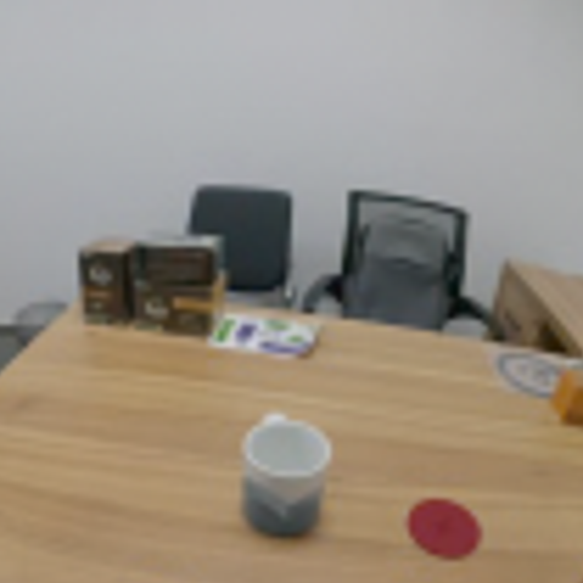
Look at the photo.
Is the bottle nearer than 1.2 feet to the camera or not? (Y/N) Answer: I don't see any bottle in this image.
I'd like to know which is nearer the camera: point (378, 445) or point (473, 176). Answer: point (378, 445)
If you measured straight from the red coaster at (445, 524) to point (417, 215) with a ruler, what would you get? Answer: 4.4 feet
